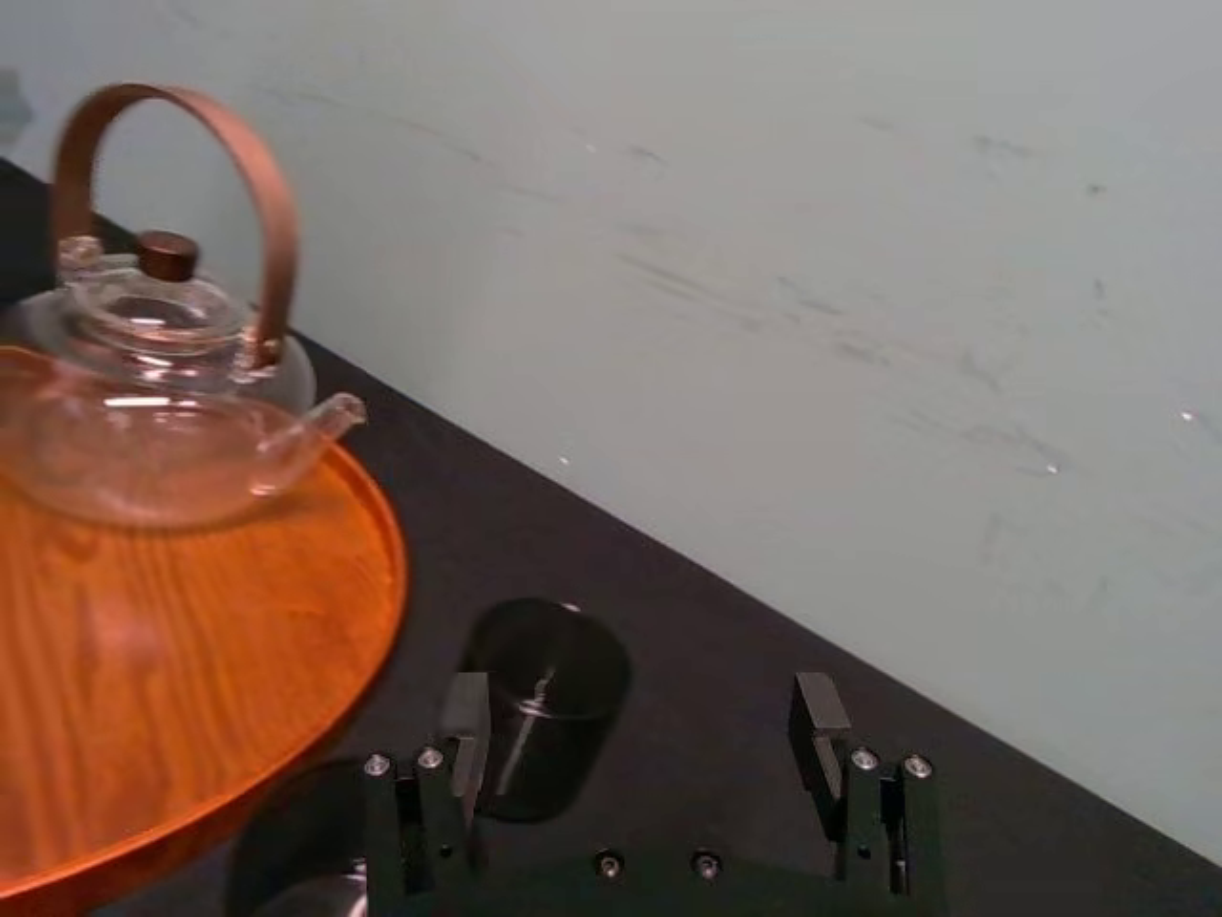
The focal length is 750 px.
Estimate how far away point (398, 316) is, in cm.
55.6
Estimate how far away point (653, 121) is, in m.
0.439
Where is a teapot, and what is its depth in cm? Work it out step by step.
Position in the image: (159, 392)
Edges: (182, 88), (182, 526)
Span in pixels = 526 - 88 = 438 px
True span: about 18.7 cm
Depth = focal length * true span / span in pixels = 750 * 18.7 / 438 = 32.0 cm
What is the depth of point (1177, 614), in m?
0.394
